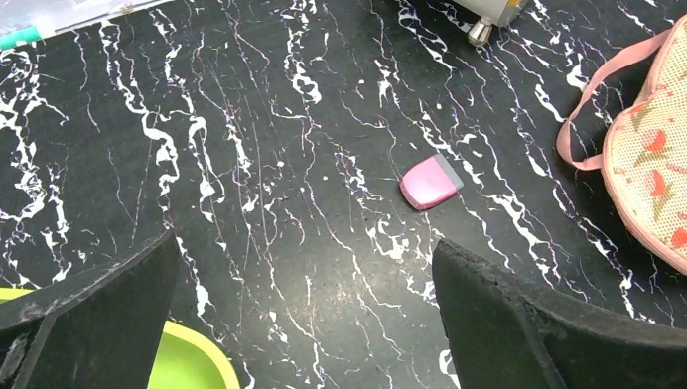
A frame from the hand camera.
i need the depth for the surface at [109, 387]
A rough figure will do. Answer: ~0.10 m
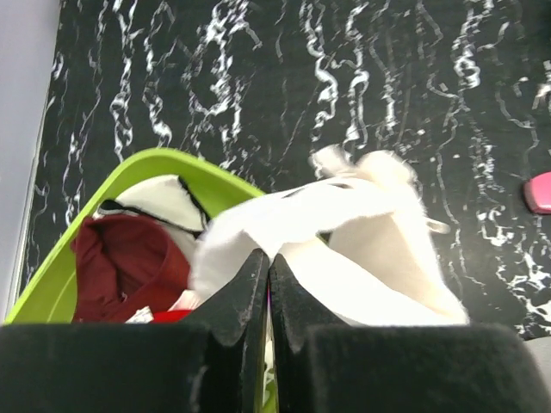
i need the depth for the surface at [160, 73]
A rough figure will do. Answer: ~0.50 m
